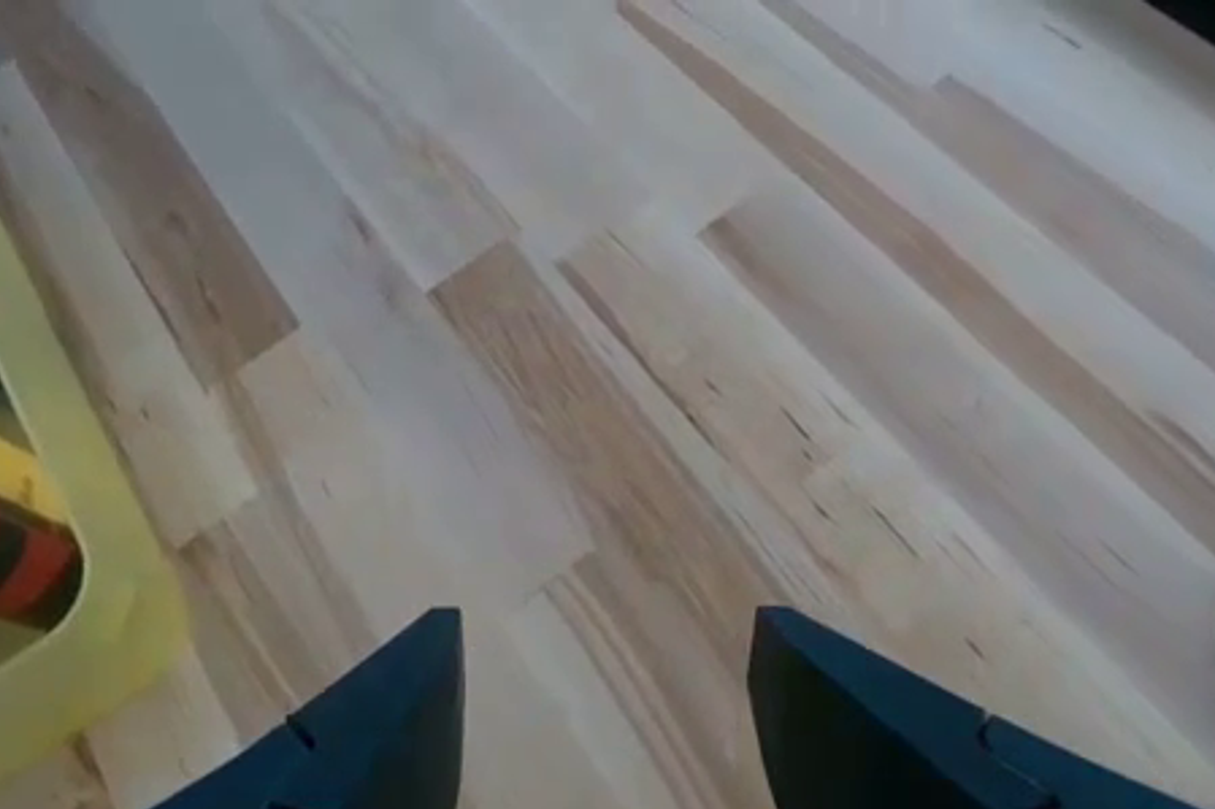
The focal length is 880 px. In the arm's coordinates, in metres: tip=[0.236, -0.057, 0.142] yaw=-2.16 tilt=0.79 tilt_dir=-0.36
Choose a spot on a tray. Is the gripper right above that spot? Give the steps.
Tray: pixel (117, 637)
Where the gripper would land: (692, 761)
Gap right in the picture ≈ -0.156 m
Gap up in the picture ≈ 0.029 m
Picture right, in the arm's axes = (cos(yaw), sin(yaw)) = (cos(-2.16), sin(-2.16)) = (-0.556, -0.831)
Picture up, in the arm's axes = (-sin(yaw), cos(yaw)) = (0.831, -0.556)
Move = gap right · picture right + gap up · picture up = -0.156 · (-0.556, -0.831) + 0.029 · (0.831, -0.556) = (0.111, 0.114) m
New position = tip + move = (0.236, -0.057) + (0.111, 0.114) = (0.347, 0.057) m
Distance to move = √(0.111² + 0.114²) = 0.159 m
Lined up (within 0.02 m)? 0.159 ≥ 0.02, so no
